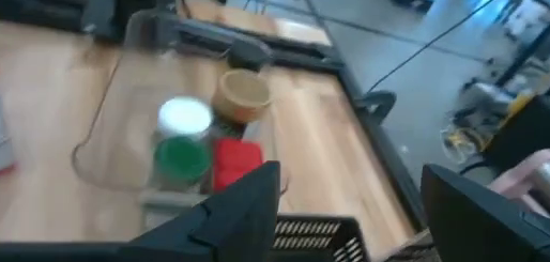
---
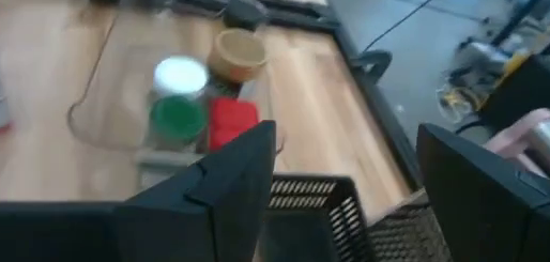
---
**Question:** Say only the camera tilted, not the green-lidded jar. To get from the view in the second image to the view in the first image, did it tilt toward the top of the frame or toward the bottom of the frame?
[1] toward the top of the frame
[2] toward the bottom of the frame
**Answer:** 1

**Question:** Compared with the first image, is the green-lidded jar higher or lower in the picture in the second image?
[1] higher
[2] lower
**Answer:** 1

